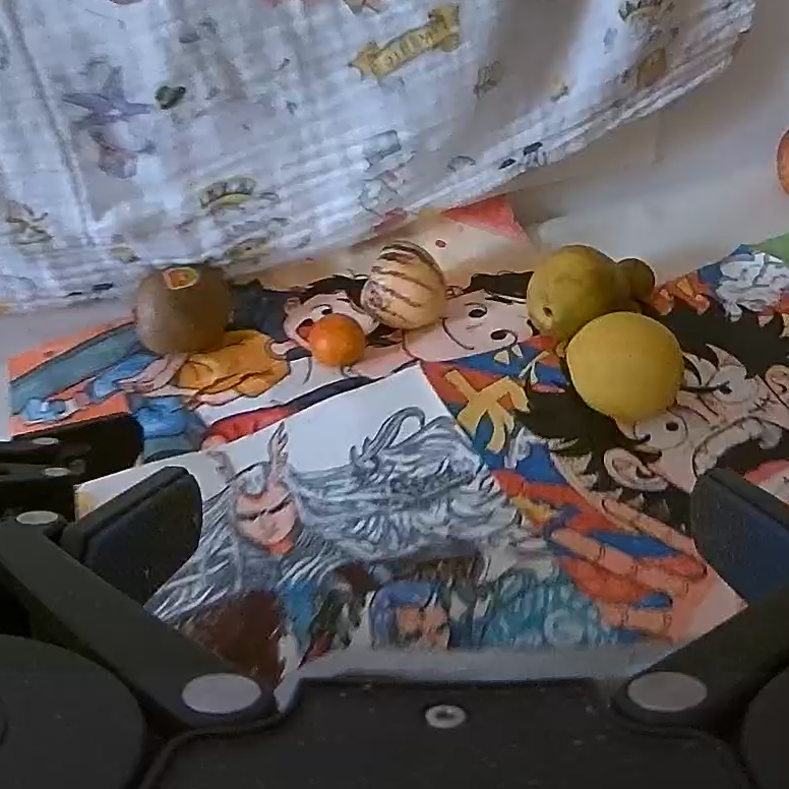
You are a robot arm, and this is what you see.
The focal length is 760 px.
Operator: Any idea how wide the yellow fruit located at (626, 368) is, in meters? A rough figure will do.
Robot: Around 0.06 meters across.
